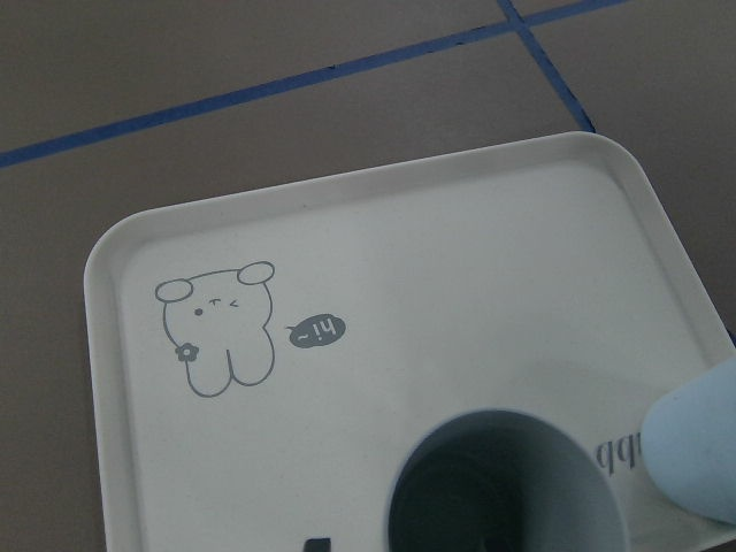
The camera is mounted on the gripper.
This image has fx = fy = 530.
Give me the range from the camera to the spot at pixel x=607, y=125. Give it in cm. Answer in JSON.

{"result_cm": 33.7}

Identify whichever of the spot at pixel x=339, y=518 and the spot at pixel x=315, y=104 lies farther from the camera. Answer in JSON.

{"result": "spot at pixel x=315, y=104"}

Could you estimate how far the spot at pixel x=142, y=270 is from the camera? Give it in cm. Answer in JSON.

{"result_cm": 27.4}

Give me the range from the camera to the spot at pixel x=638, y=18. Give it in cm. Answer in JSON.

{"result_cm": 37.5}

distance from camera to the spot at pixel x=121, y=125? Give it in cm. Answer in JSON.

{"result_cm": 30.8}

How far off is the spot at pixel x=315, y=104 from the spot at pixel x=638, y=18? Give it in cm. Answer in JSON.

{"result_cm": 24.1}

Need depth of the spot at pixel x=520, y=189 from the camera. Give it in cm. Answer in JSON.

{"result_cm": 31.2}

Estimate the real-world distance between the spot at pixel x=142, y=270 and the spot at pixel x=339, y=518. Give it in cm. Answer in JSON.

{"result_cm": 15.5}

